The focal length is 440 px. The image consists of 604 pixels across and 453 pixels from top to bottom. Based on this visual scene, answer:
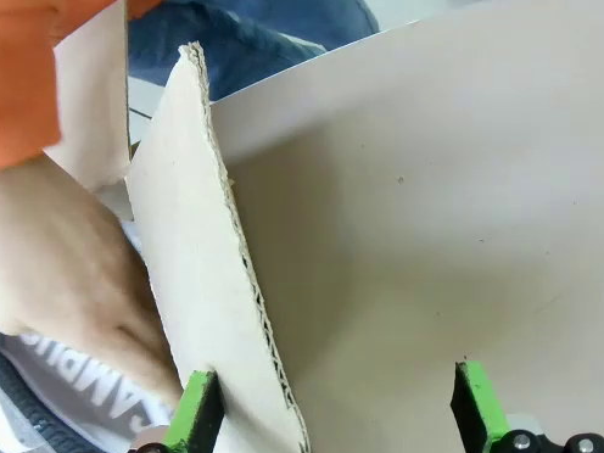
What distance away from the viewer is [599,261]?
22.3 centimetres

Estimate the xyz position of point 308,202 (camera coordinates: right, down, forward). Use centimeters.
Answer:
(0.4, -1.6, 29.0)

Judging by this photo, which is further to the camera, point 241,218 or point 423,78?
point 241,218

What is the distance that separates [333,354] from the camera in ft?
0.943

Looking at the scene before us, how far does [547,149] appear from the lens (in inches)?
9.19

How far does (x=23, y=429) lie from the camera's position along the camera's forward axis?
276 millimetres

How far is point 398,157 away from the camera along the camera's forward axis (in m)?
0.267

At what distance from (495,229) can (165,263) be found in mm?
187

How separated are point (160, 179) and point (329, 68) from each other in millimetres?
163

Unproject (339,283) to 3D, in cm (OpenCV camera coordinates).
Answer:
(2.4, 3.7, 28.4)

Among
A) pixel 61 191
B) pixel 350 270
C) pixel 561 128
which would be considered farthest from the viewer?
pixel 350 270

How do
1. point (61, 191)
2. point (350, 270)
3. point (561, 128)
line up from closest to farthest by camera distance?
point (61, 191) < point (561, 128) < point (350, 270)

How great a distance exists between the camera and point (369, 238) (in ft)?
0.904

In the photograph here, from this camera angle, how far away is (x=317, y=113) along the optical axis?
286mm

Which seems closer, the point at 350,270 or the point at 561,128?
the point at 561,128

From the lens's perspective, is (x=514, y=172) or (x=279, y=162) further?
(x=279, y=162)

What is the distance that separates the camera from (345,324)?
0.283 metres

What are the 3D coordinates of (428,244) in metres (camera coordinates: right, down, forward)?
(0.077, 0.010, 0.262)

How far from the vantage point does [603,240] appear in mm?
222

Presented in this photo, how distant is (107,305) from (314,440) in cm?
18.4

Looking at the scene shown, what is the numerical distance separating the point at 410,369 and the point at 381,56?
0.204 meters

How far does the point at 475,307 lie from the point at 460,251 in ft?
0.118

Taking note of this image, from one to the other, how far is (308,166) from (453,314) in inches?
5.25
